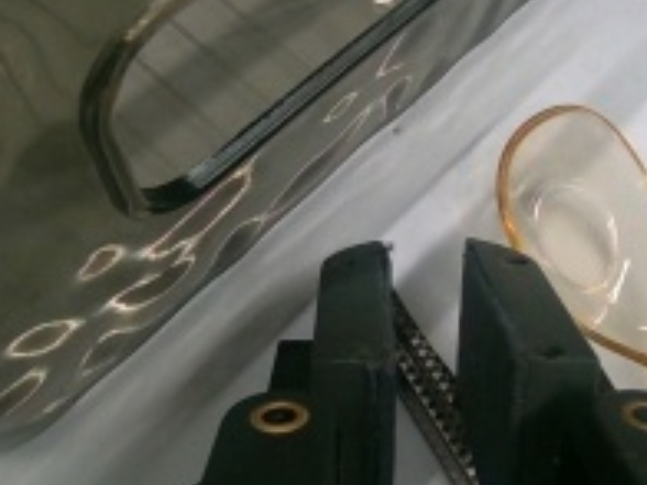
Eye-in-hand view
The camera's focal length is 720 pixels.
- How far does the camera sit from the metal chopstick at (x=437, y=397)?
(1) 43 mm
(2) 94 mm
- 2
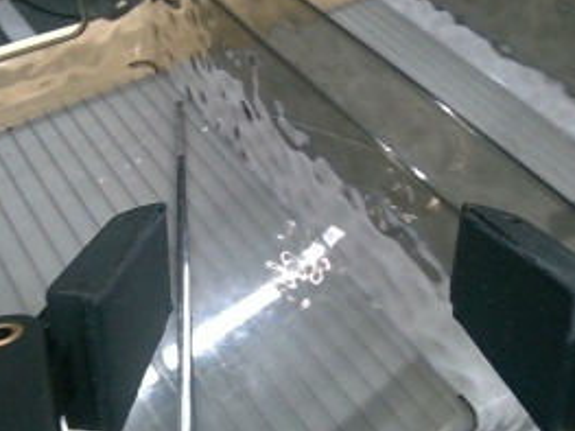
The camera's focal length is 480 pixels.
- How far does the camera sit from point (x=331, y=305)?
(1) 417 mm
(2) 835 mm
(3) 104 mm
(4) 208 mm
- 4
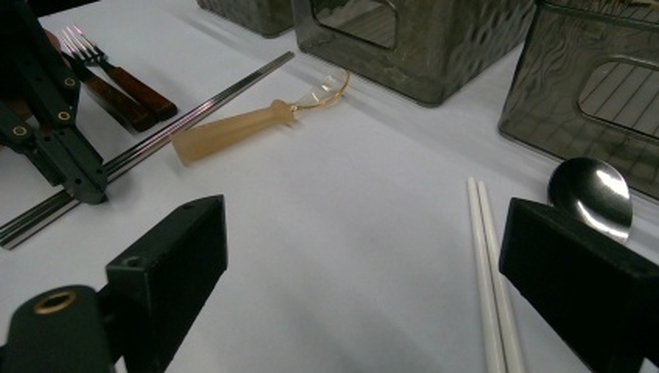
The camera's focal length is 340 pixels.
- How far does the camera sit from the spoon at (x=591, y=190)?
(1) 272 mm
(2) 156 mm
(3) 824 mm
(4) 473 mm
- 2
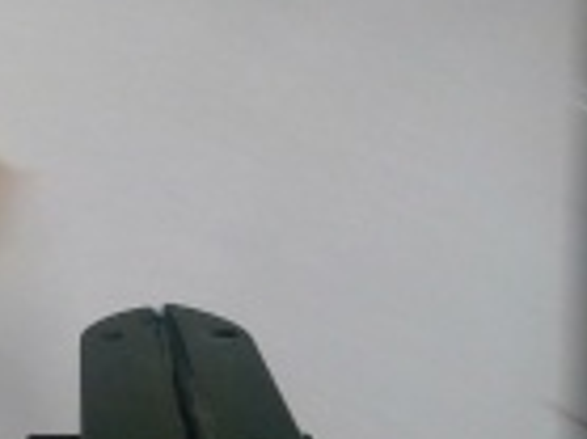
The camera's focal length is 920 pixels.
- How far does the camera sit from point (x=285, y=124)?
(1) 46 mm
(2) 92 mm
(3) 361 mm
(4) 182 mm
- 4
